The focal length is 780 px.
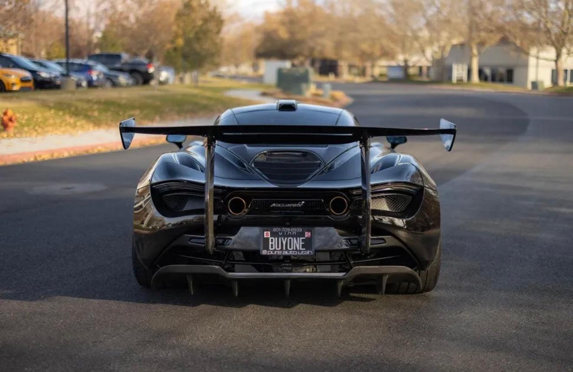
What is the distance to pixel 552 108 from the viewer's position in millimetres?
36250

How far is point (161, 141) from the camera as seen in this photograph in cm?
2066

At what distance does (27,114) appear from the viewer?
2264 centimetres

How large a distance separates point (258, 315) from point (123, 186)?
23.1 ft

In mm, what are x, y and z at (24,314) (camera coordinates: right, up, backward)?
(-1822, -892, -5406)

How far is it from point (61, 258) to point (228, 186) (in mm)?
2596

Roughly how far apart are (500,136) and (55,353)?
1905 centimetres

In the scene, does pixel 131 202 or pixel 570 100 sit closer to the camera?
pixel 131 202

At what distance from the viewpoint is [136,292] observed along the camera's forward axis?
19.7 ft

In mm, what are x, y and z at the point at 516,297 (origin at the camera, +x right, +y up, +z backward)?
(1778, -860, -6023)

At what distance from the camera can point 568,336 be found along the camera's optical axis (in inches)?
200

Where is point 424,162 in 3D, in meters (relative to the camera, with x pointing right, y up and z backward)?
(2.71, 0.46, -15.27)

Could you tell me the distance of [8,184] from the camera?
40.3ft

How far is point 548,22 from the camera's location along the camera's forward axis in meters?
66.9

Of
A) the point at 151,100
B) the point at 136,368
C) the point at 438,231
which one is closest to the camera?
the point at 136,368

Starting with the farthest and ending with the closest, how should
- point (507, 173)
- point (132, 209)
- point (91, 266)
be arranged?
1. point (507, 173)
2. point (132, 209)
3. point (91, 266)

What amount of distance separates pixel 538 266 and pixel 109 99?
23.7 metres

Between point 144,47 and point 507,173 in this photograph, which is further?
point 144,47

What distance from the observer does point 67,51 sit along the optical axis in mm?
32812

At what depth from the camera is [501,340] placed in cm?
501

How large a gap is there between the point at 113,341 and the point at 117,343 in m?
0.05

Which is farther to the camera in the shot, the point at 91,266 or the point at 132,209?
the point at 132,209

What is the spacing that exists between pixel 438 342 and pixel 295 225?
3.92ft
